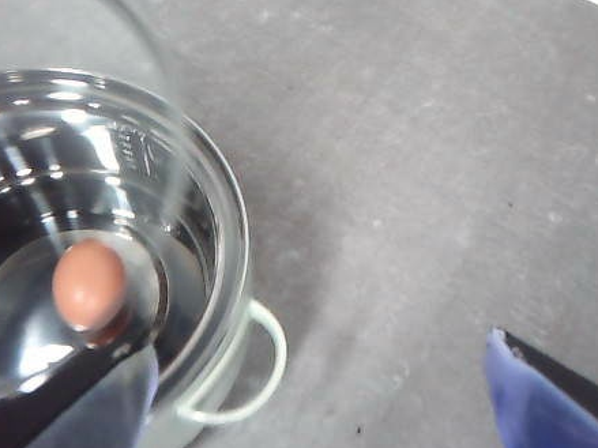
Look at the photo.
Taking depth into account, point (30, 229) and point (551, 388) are 0.411 meters apart.
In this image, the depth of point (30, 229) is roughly 0.439 meters.
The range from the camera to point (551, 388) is 0.098 meters.
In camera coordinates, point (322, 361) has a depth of 0.455 meters.
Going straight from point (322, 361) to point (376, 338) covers 0.046 meters.
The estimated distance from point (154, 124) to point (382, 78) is 0.272 meters.
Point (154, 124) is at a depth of 0.377 meters.
